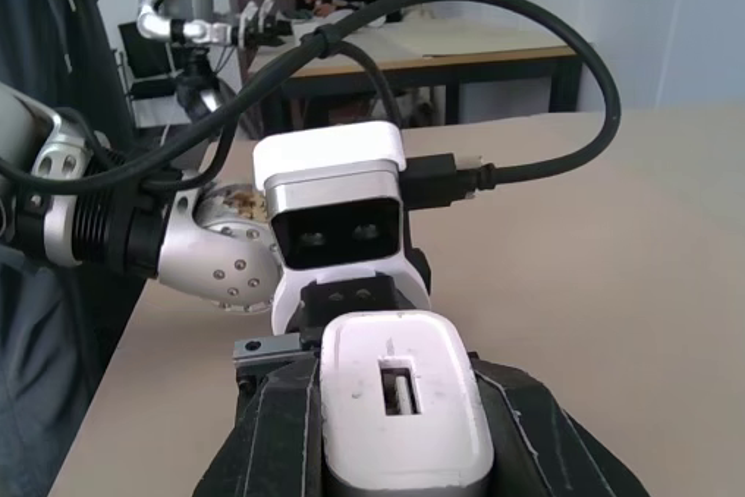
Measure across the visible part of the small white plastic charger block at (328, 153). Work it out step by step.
Real size ≈ 4.7 cm
Edge pixels: (254, 164), (400, 143)
Apparent size = sqrt((400 - 254)^2 + (164 - 143)^2) = 148 px
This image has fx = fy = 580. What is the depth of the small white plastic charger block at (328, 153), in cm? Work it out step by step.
Distance from the camera = focal length * real size / apparent size = 580 * 4.7 / 148 = 18.4 cm
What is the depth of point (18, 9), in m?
0.75
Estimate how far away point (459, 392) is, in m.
0.08
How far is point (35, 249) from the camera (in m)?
0.28
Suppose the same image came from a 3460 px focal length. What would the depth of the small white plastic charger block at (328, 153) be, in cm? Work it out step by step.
Distance from the camera = focal length * real size / apparent size = 3460 * 4.7 / 148 = 109.9 cm
